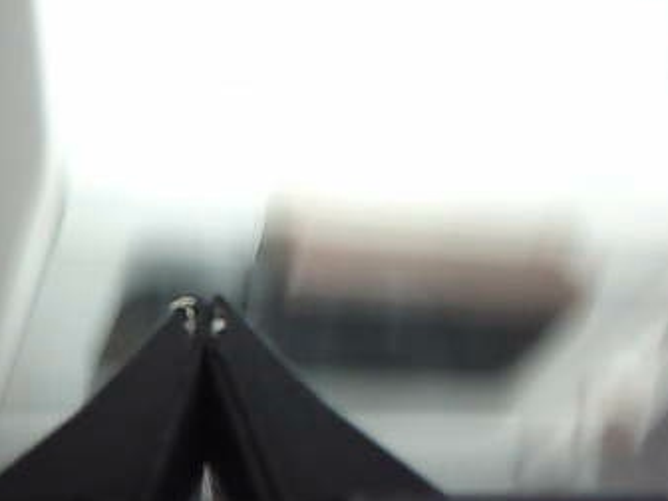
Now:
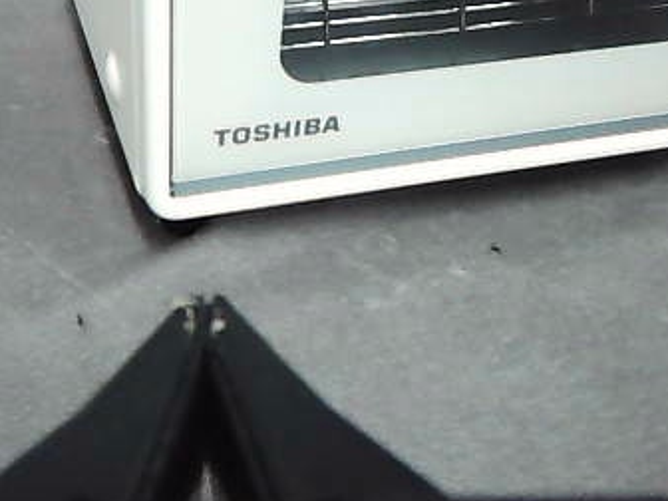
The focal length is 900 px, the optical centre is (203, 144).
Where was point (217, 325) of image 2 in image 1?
on the gripper
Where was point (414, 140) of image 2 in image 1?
hidden
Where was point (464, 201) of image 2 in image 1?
hidden
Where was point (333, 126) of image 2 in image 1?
hidden
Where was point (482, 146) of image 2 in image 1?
hidden
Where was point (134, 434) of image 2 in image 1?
on the gripper
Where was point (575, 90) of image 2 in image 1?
hidden
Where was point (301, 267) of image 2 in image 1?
hidden
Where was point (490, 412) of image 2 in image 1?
out of view
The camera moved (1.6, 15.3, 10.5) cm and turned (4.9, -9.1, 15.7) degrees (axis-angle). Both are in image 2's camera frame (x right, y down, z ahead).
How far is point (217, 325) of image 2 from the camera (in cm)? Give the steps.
Match in image 1: it moves with the camera, so can't triangulate
Depth ≈ 11.8 cm
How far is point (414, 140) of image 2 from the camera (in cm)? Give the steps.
Match in image 1: hidden, so can't triangulate
Depth ≈ 29.7 cm
